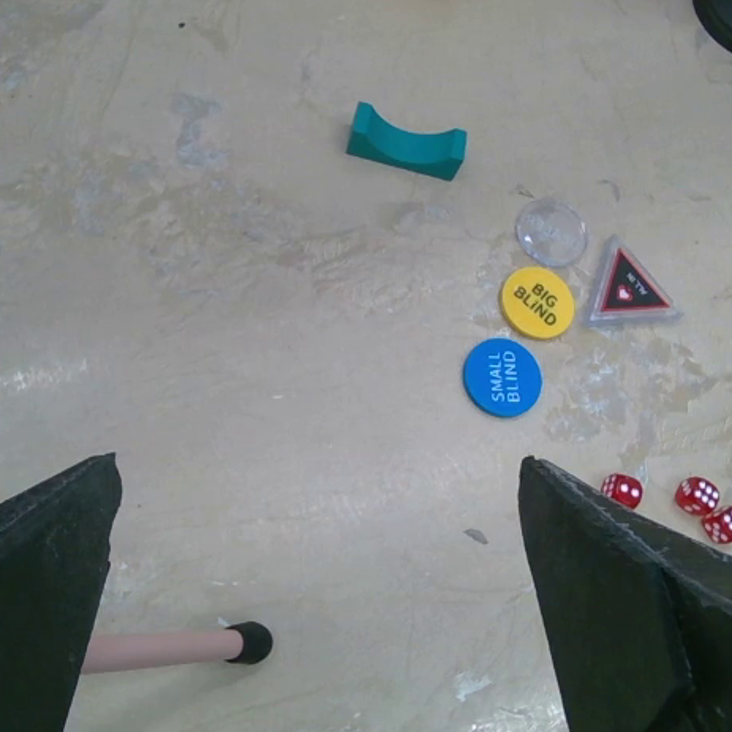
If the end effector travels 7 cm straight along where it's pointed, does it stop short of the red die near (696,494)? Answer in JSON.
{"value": true}
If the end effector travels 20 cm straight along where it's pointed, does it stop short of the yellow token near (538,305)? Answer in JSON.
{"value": true}
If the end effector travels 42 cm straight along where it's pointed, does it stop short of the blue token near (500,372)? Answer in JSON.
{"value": false}
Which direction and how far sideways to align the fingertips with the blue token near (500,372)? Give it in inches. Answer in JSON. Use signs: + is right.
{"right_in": 3.9}
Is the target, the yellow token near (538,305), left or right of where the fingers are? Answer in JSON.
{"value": "right"}
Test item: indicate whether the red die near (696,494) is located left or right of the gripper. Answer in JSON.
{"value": "right"}
